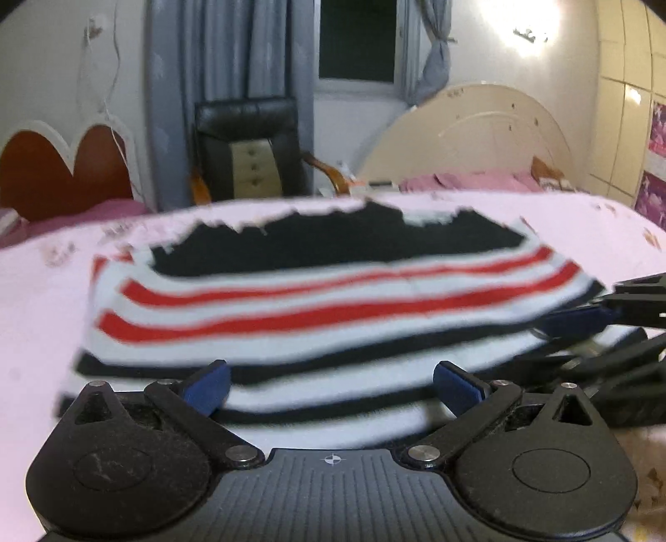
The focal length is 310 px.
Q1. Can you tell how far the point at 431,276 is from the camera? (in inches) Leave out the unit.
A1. 9.8

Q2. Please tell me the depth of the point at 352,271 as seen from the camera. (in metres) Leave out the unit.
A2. 0.254

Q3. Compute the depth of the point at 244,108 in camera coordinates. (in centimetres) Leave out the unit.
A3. 108.9

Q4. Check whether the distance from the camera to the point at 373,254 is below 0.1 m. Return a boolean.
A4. False

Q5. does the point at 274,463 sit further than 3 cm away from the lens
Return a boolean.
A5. True

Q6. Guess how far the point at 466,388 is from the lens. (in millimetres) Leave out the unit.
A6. 107

